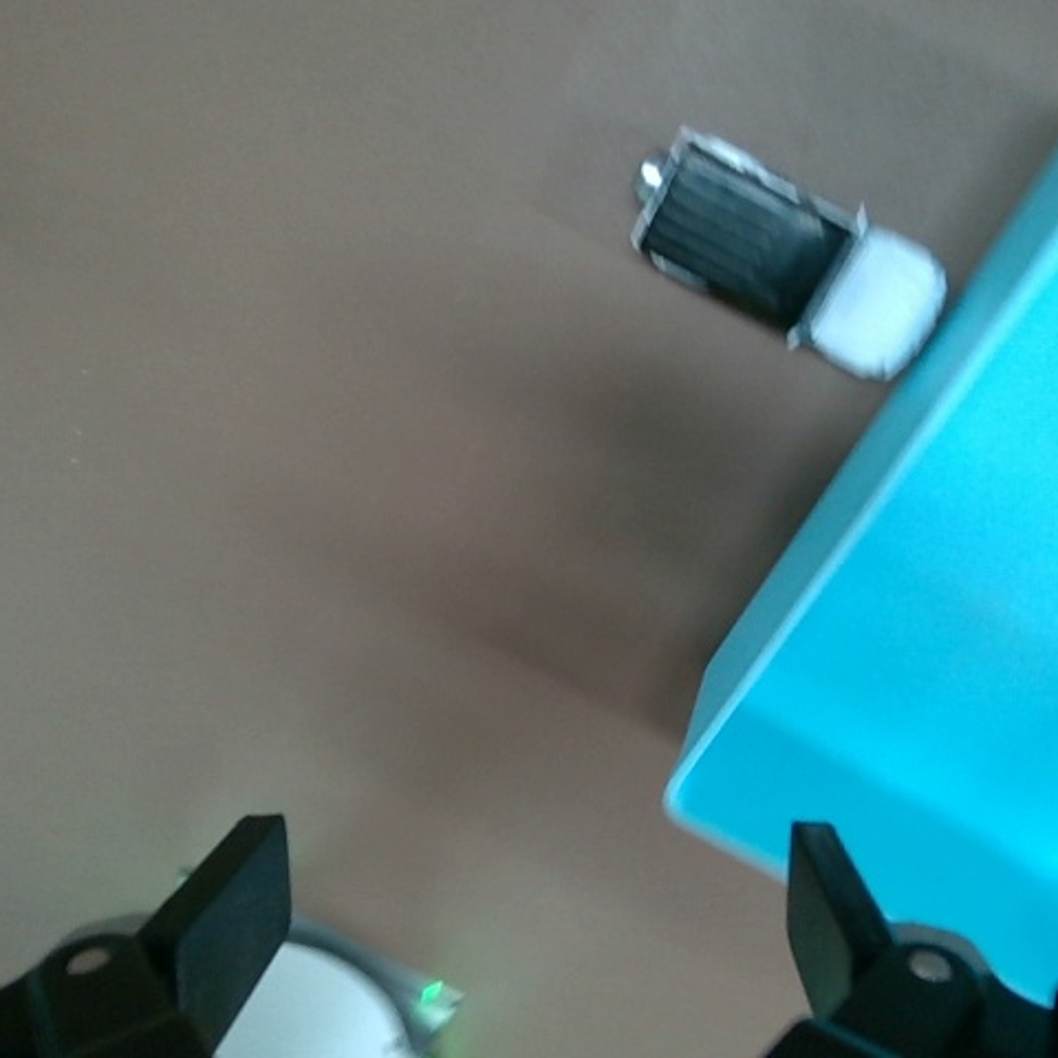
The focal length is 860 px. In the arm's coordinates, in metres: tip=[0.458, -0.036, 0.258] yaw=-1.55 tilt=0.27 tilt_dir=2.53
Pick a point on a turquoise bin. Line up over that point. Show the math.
Turquoise bin: pixel (1017, 660)
Where the gripper would land: (660, 481)
Gap right in the image ≈ 0.172 m
Gap up in the image ≈ -0.084 m
Image right, in the arm's axes = (cos(yaw), sin(yaw)) = (cos(-1.55), sin(-1.55)) = (0.021, -1.000)
Image up, in the arm's axes = (-sin(yaw), cos(yaw)) = (1.000, 0.021)
Move = gap right × image right + gap up × image up = 0.172 × (0.021, -1.000) + (-0.084) × (1.000, 0.021) = (-0.080, -0.174) m
Target = tip + move = (0.458, -0.036) + (-0.080, -0.174) = (0.378, -0.210) m
Length of the move = √((-0.080)² + (-0.174)²) = 0.192 m
Lined up already (within 0.02 m)? 0.192 ≥ 0.02, so no
